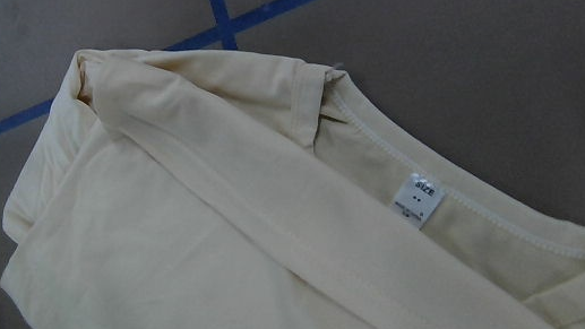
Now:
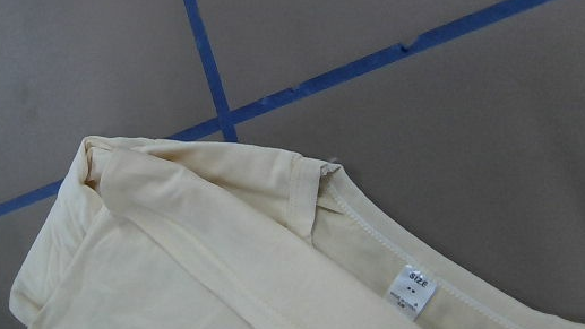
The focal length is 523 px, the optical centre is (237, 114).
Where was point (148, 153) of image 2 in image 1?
[143, 62]
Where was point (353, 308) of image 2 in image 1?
[355, 217]
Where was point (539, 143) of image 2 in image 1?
[560, 41]
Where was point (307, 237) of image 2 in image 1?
[309, 148]
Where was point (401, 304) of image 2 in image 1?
[405, 214]
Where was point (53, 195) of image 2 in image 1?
[46, 112]
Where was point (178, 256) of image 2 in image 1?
[174, 170]
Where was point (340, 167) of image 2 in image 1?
[345, 74]
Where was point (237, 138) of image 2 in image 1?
[236, 47]
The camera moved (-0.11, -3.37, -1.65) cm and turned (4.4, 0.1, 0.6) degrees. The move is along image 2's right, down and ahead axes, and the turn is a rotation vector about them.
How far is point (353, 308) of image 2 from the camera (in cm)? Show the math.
Match in image 1: (355, 217)
Lens distortion: small
With the camera's turn undone = (355, 217) rotated by (-4.4, -0.1, -0.6) degrees = (357, 258)
Disparity in y = 258 - 308 = -50 px
Pixels from centre = 258 - 114 = 144 px
Depth = (focal length × move down - pixels from centre × move ahead) / disparity = (523 × (-3.37) - 144 × (-1.65)) / (-50) = (-1762.51 - (-237.6)) / (-50) = -1524.91 / (-50) = 30.5 cm
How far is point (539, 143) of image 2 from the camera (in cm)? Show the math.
Match in image 1: (560, 41)
Lens distortion: small
With the camera's turn undone = (560, 41) rotated by (-4.4, -0.1, -0.6) degrees = (556, 78)
Disparity in y = 78 - 143 = -65 px
Pixels from centre = 78 - 114 = -36 px
Depth = (focal length × move down - pixels from centre × move ahead) / disparity = (523 × (-3.37) - (-36) × (-1.65)) / (-65) = (-1762.51 - 59.4) / (-65) = -1821.91 / (-65) = 28.0 cm
